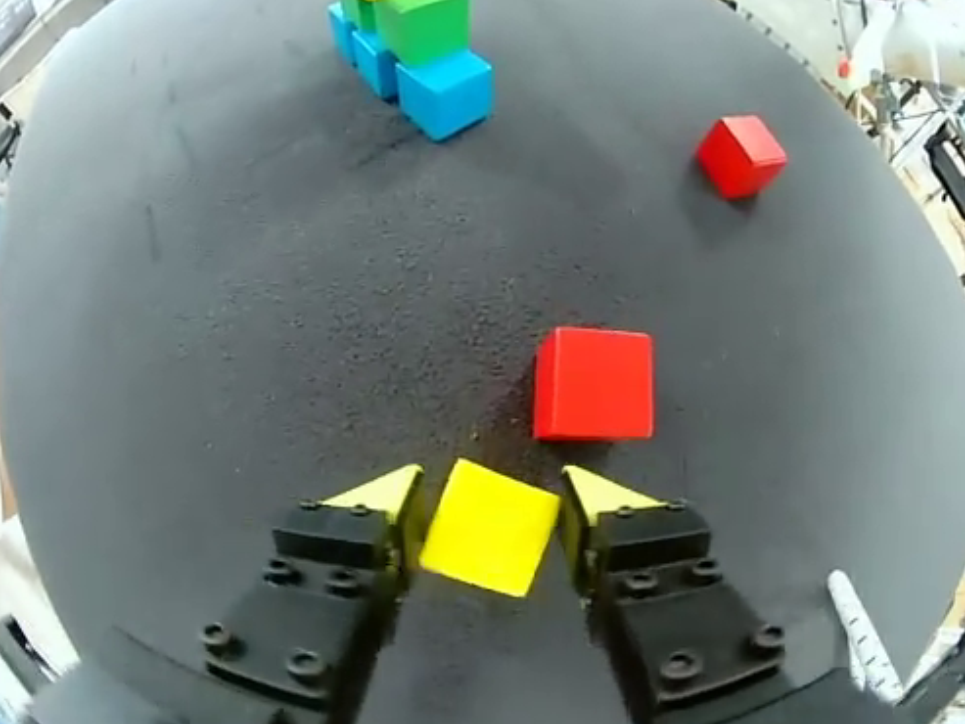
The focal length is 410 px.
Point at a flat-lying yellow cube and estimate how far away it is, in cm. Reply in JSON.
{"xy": [492, 527], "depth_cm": 9.8}
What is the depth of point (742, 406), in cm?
14.1
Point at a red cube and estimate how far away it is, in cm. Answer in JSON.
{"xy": [596, 374], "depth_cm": 11.3}
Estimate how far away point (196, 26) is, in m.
0.216
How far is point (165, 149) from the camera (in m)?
0.168
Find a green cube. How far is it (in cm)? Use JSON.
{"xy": [421, 22], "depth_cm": 13.0}
